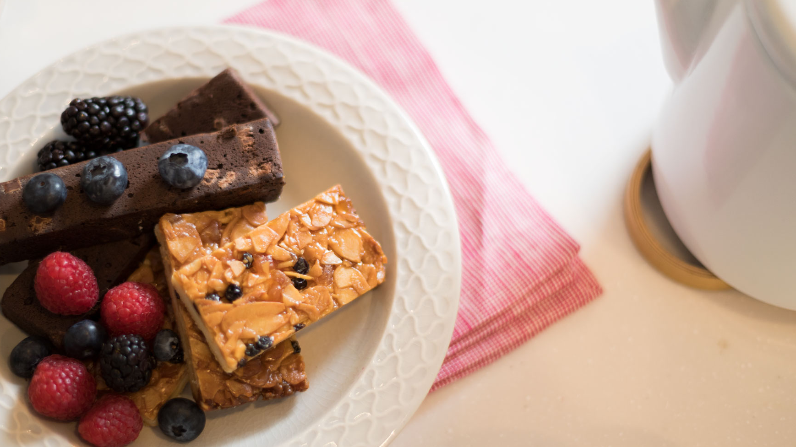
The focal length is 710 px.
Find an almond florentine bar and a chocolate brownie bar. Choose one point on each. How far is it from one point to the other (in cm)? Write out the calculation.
Almond florentine bar: pixel (272, 273), depth ≈ 22.5 cm
Chocolate brownie bar: pixel (125, 216), depth ≈ 22.9 cm
Difference in the image plane ≈ 5.1 cm
Depth difference = 22.9 − 22.5 = 0.4 cm
Total distance = √(difference in the image plane² + depth difference²) = √(5.1² + 0.4²) = 5.1 cm
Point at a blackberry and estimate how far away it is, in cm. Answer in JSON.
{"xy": [106, 121], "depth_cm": 23.7}
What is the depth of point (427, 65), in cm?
28.2
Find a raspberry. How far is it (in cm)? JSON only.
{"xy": [62, 388], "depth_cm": 21.1}
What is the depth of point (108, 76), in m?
0.249
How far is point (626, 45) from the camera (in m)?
0.295
